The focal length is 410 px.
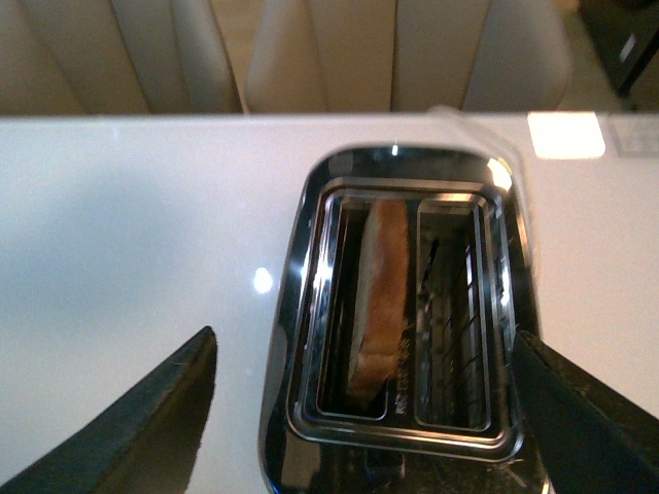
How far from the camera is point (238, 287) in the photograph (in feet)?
1.74

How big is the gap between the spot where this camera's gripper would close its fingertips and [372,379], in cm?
16.3

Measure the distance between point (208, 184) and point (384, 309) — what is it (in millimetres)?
473

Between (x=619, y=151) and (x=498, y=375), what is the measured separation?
0.53 m

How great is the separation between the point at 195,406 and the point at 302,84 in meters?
0.70

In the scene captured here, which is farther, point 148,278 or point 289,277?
point 148,278

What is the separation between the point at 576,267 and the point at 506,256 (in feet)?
0.89

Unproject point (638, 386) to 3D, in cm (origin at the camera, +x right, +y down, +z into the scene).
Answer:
(32.2, 14.1, 42.3)

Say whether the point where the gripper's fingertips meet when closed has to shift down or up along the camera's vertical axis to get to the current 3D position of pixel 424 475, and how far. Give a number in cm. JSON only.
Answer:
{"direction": "down", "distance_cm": 10.1}

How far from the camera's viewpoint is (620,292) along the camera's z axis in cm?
48.1

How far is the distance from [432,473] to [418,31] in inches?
27.48

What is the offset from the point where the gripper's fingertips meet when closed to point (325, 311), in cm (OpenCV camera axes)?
(-1.0, 2.0, 19.3)

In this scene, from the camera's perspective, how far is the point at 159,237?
59.0 centimetres

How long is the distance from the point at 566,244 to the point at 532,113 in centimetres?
25.8

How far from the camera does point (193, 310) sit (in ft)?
1.70

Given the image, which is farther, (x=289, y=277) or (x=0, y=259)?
(x=0, y=259)

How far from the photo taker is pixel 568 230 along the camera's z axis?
21.11 inches

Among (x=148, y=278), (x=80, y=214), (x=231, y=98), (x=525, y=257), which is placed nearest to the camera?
(x=525, y=257)

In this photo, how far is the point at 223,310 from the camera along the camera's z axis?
514 mm

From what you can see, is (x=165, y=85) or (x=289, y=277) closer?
(x=289, y=277)

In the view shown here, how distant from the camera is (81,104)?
83.3 cm

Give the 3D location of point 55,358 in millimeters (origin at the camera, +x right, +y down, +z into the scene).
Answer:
(-332, 130, 491)

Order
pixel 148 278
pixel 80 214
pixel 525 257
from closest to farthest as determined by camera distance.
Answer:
pixel 525 257, pixel 148 278, pixel 80 214

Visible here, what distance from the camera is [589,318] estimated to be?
1.531 ft

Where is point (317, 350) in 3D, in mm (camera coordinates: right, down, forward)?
(-8, 67, 276)

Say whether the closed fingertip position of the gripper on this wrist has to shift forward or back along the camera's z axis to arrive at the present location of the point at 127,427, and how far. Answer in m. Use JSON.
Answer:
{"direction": "back", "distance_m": 0.034}

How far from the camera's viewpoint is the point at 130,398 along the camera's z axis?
7.3cm
